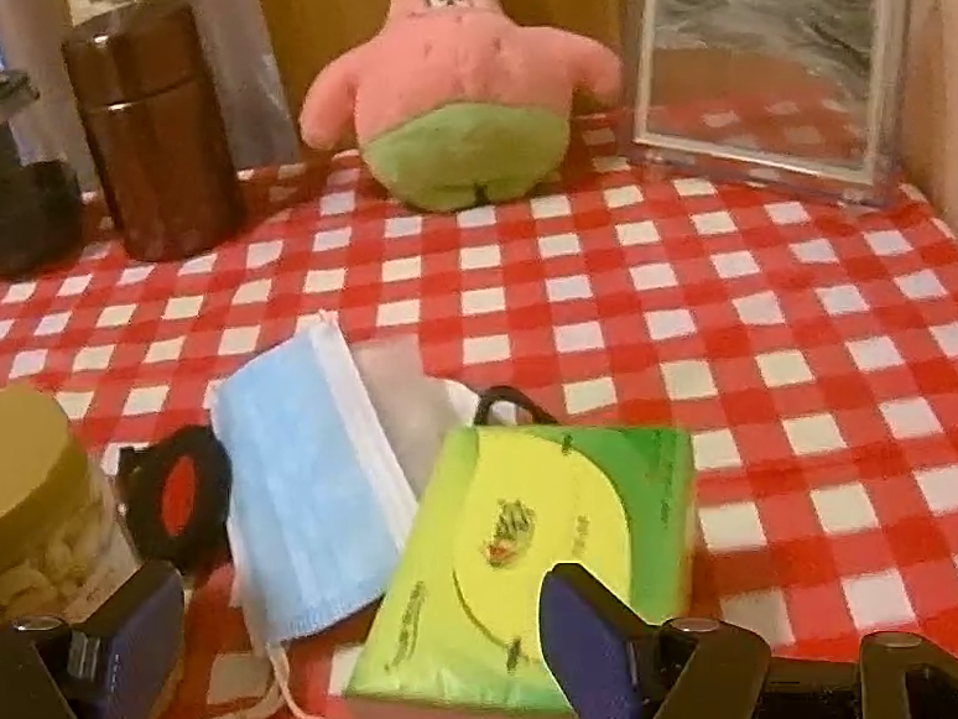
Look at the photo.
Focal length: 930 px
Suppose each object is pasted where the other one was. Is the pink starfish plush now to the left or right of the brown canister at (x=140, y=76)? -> left
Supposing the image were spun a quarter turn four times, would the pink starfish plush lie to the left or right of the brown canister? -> right
